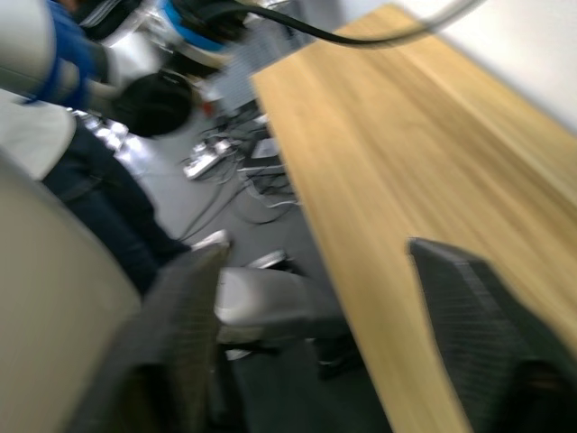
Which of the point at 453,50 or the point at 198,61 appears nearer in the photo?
the point at 198,61

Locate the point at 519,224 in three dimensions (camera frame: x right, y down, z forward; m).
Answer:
(0.210, 0.009, 0.317)

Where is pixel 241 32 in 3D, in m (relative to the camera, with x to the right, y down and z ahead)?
(-0.038, -0.144, 0.275)

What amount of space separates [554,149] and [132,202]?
2.962ft

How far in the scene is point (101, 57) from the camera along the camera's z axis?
0.913ft

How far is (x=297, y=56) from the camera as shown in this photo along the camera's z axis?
63.4cm

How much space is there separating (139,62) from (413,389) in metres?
0.339

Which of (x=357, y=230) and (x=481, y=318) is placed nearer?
(x=481, y=318)

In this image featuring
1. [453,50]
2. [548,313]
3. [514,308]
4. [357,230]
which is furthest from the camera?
[453,50]

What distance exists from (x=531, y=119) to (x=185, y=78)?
362 mm

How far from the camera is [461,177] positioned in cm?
37.0

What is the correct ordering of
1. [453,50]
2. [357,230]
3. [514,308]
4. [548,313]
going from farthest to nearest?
[453,50] > [357,230] > [548,313] > [514,308]

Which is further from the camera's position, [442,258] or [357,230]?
[357,230]

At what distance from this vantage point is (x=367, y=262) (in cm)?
35.4

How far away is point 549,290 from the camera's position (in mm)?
278

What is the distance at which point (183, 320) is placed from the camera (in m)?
0.071

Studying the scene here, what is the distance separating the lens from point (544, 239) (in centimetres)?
30.2

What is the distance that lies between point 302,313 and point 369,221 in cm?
17.6

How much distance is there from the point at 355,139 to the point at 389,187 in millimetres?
101

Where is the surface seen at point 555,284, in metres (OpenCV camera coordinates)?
(0.213, 0.056, 0.278)

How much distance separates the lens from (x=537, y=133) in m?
0.366

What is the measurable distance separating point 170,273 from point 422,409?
0.844 ft

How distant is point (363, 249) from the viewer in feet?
1.197
